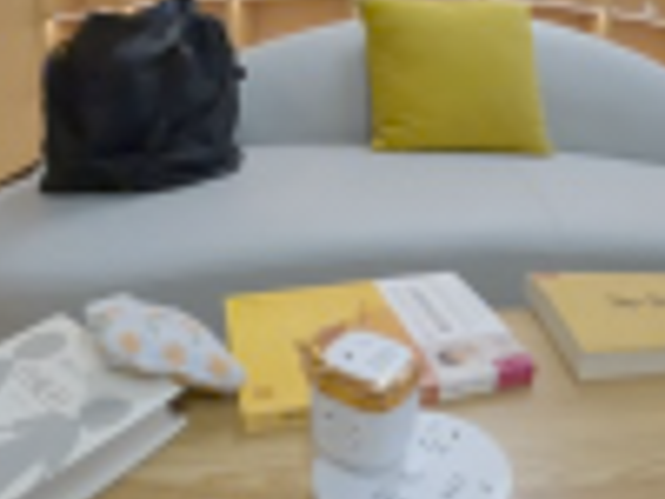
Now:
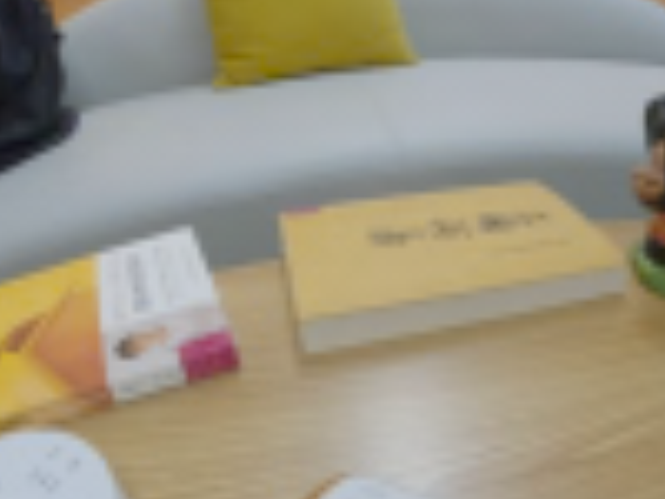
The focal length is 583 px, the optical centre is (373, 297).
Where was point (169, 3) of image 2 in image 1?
[331, 60]
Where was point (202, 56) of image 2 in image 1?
[360, 117]
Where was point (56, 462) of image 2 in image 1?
[438, 434]
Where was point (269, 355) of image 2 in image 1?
[550, 378]
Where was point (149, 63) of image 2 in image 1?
[308, 114]
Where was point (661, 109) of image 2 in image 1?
out of view
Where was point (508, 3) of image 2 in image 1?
[633, 109]
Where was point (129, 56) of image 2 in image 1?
[290, 104]
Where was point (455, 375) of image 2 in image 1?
out of view
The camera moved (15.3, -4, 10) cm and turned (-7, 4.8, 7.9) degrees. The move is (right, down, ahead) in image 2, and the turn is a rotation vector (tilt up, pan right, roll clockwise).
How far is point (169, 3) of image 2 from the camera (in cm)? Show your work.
Same point in image 1: (331, 60)
Lens distortion: too large to triangulate
Depth ≈ 105.0 cm
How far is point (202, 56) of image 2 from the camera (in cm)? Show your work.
Same point in image 1: (360, 117)
Lens distortion: too large to triangulate
Depth ≈ 108.7 cm
